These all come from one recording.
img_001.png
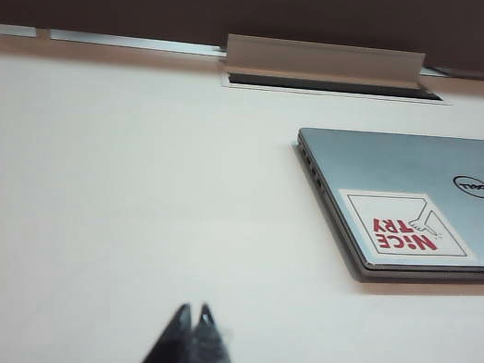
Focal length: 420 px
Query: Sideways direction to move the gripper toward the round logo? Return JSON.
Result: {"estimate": "right"}
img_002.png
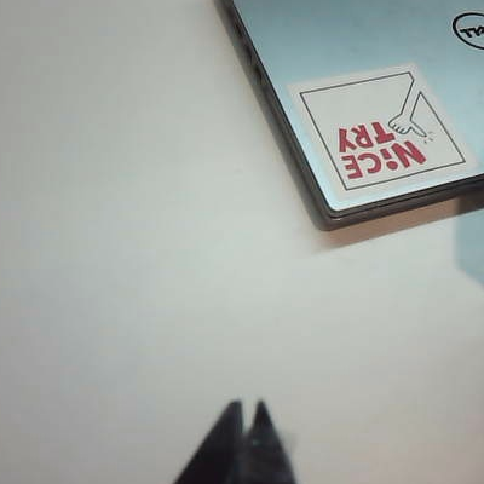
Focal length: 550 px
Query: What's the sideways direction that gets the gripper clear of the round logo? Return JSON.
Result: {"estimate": "left"}
